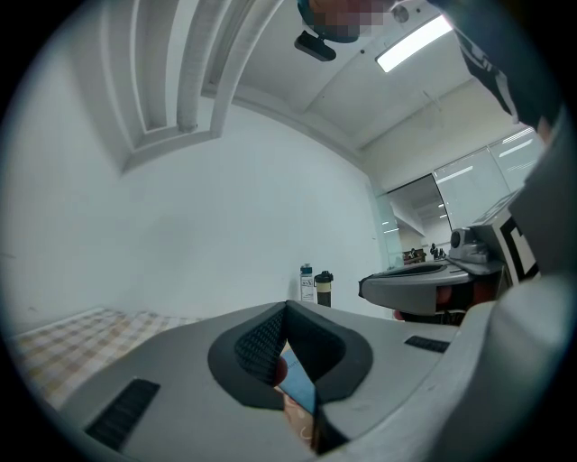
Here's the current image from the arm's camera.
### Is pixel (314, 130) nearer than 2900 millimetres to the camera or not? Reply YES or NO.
YES

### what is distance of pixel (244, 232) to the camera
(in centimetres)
74.7 centimetres

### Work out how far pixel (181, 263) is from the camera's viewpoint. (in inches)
21.2 inches

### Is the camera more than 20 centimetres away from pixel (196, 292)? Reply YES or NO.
YES

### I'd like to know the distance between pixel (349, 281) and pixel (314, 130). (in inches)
84.5 inches

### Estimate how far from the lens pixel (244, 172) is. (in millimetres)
839 millimetres

